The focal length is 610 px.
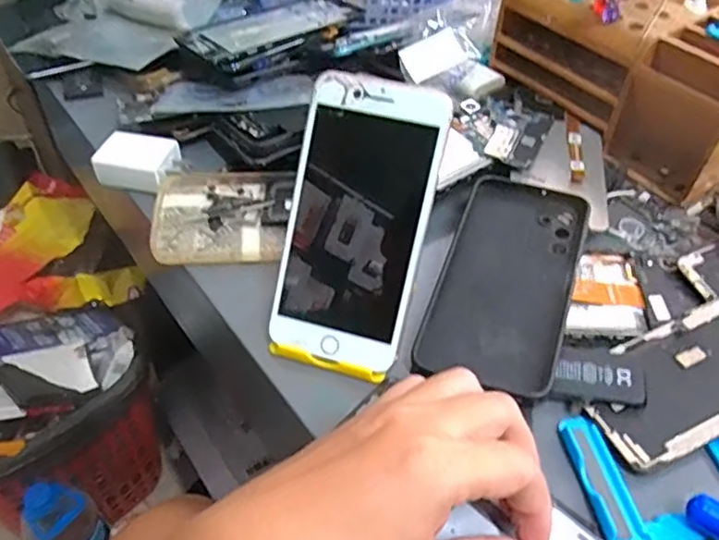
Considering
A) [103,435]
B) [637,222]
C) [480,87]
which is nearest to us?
[637,222]

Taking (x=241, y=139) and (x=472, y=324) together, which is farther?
(x=241, y=139)

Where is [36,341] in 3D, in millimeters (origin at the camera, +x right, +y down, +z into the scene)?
(-419, 93, 791)

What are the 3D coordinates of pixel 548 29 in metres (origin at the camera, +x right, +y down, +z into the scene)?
(0.150, -0.191, 0.484)

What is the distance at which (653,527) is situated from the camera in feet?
0.96

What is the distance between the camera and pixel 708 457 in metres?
0.32

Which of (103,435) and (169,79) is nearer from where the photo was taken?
(169,79)

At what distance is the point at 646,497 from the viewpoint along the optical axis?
30.6 cm

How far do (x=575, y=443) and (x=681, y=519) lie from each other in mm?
58

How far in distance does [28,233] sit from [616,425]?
0.85 meters

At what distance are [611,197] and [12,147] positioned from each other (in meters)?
1.20

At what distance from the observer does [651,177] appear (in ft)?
1.58

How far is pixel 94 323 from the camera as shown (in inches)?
33.66

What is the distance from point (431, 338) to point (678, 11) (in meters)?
0.33

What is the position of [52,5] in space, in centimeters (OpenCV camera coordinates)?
(-29.3, -25.2, 58.1)

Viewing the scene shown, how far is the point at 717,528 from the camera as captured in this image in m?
0.28

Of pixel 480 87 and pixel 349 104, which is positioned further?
pixel 480 87

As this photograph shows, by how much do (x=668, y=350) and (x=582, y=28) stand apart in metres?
0.25

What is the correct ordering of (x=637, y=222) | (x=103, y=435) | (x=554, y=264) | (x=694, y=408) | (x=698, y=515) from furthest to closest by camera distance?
(x=103, y=435)
(x=637, y=222)
(x=554, y=264)
(x=694, y=408)
(x=698, y=515)

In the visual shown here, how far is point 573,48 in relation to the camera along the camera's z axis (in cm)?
49.4

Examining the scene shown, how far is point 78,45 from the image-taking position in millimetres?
558

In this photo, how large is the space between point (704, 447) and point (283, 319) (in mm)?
236

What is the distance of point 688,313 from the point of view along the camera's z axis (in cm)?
36.8
